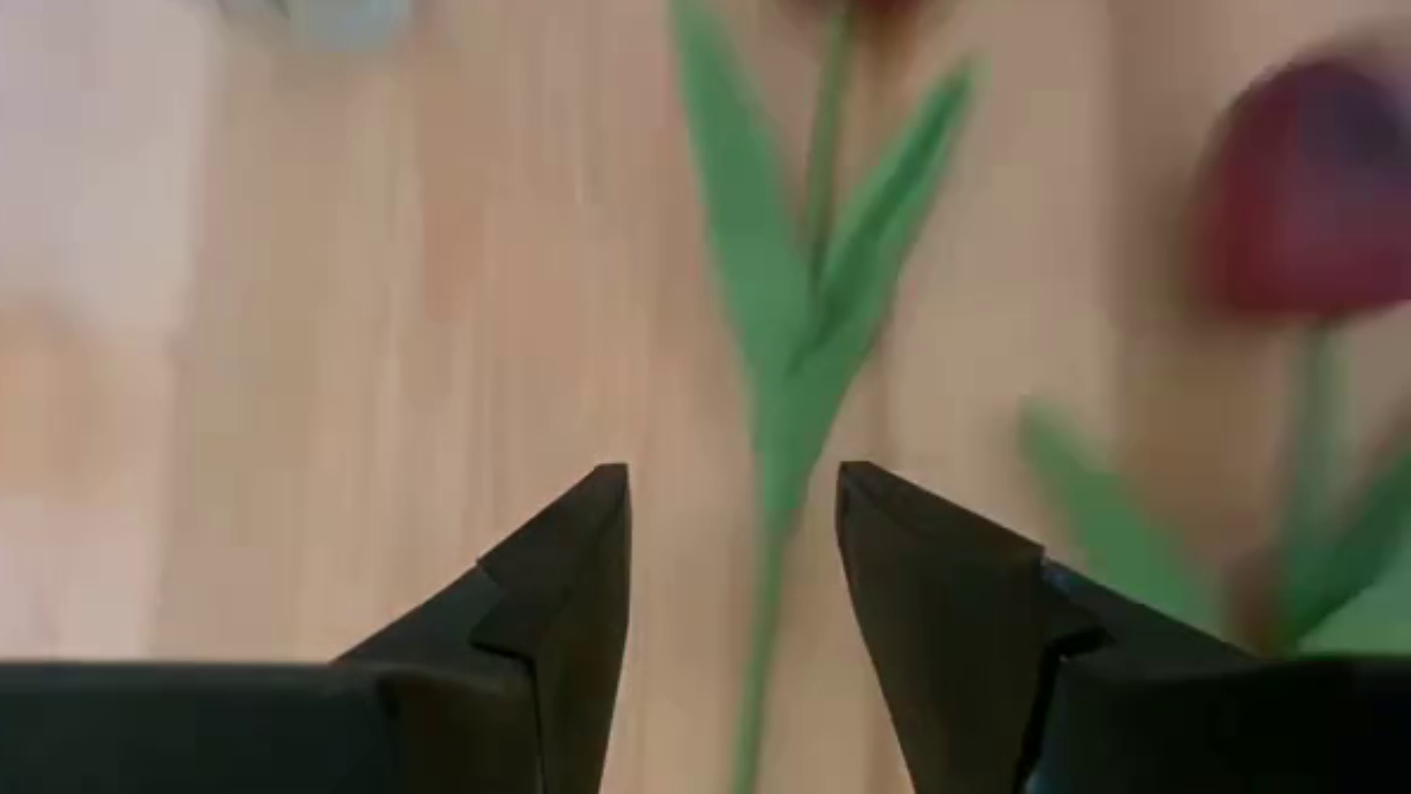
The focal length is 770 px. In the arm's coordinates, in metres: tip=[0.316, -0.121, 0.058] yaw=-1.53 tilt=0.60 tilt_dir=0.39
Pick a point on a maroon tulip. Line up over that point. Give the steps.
Maroon tulip: pixel (1302, 222)
Going straight down, the gripper lands at: (772, 518)
Error right in the image ≈ 0.094 m
Error up in the image ≈ 0.047 m
Image right, in the arm's axes = (cos(yaw), sin(yaw)) = (cos(-1.53), sin(-1.53)) = (0.041, -0.999)
Image up, in the arm's axes = (-sin(yaw), cos(yaw)) = (0.999, 0.041)
Move = error right × image right + error up × image up = 0.094 × (0.041, -0.999) + 0.047 × (0.999, 0.041) = (0.051, -0.092) m
New position = tip + move = (0.316, -0.121) + (0.051, -0.092) = (0.367, -0.213) m
Distance to move = √(0.051² + (-0.092)²) = 0.105 m
Lined up to begin with (within 0.02 m)? 0.105 ≥ 0.02, so no
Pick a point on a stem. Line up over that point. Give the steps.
Stem: pixel (837, 29)
Going straight down, the gripper lands at: (772, 518)
Error right in the image ≈ 0.021 m
Error up in the image ≈ 0.116 m
Image right, in the arm's axes = (cos(yaw), sin(yaw)) = (cos(-1.53), sin(-1.53)) = (0.041, -0.999)
Image up, in the arm's axes = (-sin(yaw), cos(yaw)) = (0.999, 0.041)
Move = error right × image right + error up × image up = 0.021 × (0.041, -0.999) + 0.116 × (0.999, 0.041) = (0.117, -0.016) m
New position = tip + move = (0.316, -0.121) + (0.117, -0.016) = (0.433, -0.137) m
Distance to move = √(0.117² + (-0.016)²) = 0.118 m
Lined up to begin with (within 0.02 m)? 0.118 ≥ 0.02, so no
